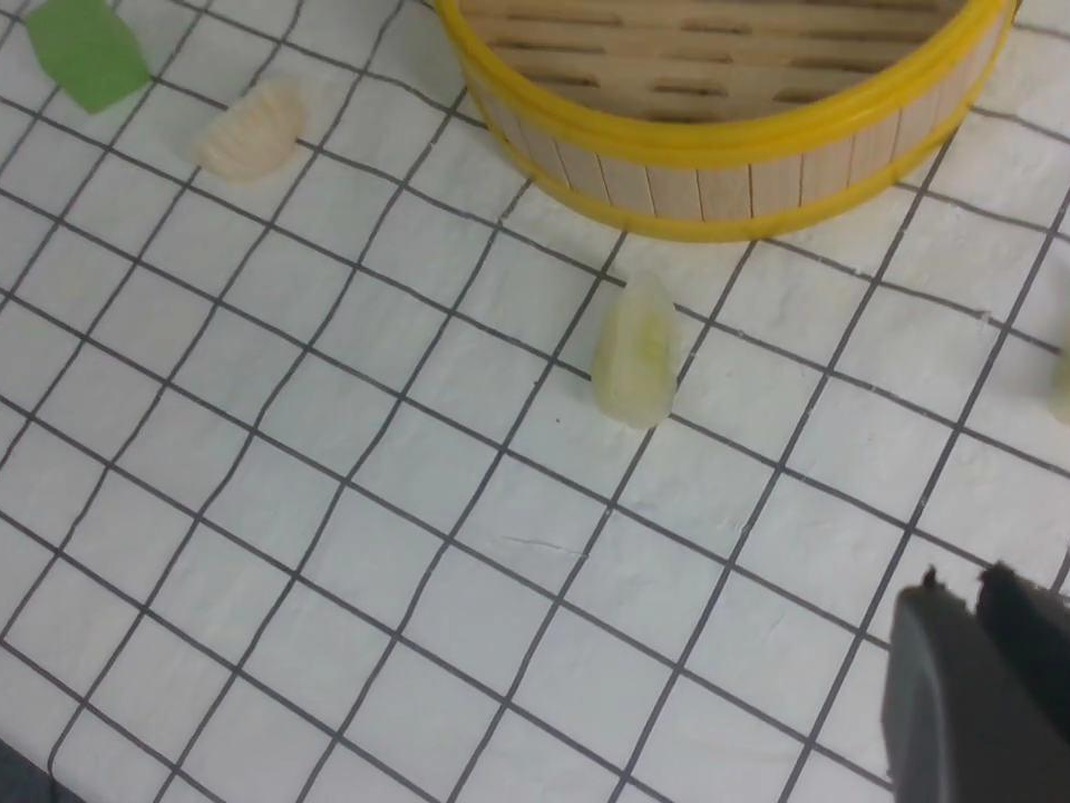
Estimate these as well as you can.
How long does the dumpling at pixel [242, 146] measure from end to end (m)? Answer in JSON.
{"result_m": 0.051}
